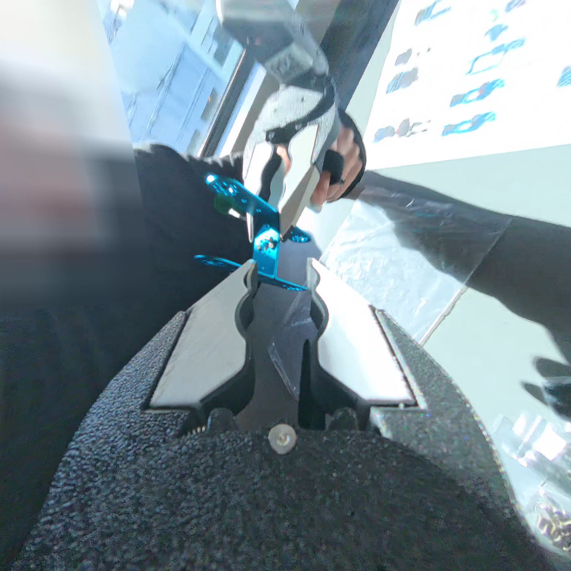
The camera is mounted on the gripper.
Query: Would you say the blue bracket assembly @ (266, 247) lies more than 100 millimeters from where the camera is?
A: No B: Yes
Result: B
Query: What's the distance to point (279, 512) from the camera position?
A: 16 millimeters B: 10 millimeters C: 26 millimeters D: 42 millimeters
Result: D
Query: Is it the case that point (182, 485) lies farther from the camera than point (313, 358)?
A: No B: Yes
Result: A
Query: Now find how far point (353, 128) is from the blue bracket assembly @ (266, 247).
A: 237 millimeters B: 163 millimeters
Result: B
Query: Using depth, how far is point (182, 485) from point (371, 90)?
A: 518 millimeters B: 318 millimeters
Result: A
Query: Is it the case that point (371, 90) lies farther from the camera than point (500, 329)?
A: Yes B: No
Result: A
